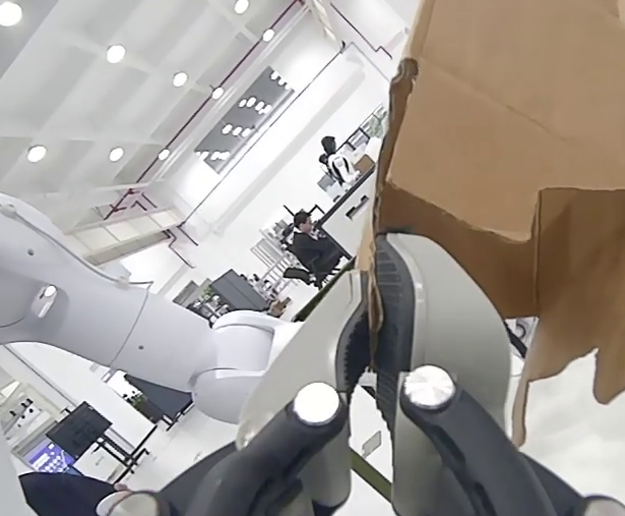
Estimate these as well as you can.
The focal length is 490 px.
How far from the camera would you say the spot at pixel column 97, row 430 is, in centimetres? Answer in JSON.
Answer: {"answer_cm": 469.2}
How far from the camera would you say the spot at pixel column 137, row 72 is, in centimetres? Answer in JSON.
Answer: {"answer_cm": 606.7}
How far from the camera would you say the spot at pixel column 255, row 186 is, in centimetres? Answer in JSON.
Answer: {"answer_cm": 642.6}
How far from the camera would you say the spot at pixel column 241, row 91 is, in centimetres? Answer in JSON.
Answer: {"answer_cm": 674.9}
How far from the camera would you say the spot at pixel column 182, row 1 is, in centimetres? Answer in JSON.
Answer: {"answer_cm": 577.4}
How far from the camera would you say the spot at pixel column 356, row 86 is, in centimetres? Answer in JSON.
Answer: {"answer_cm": 647.5}
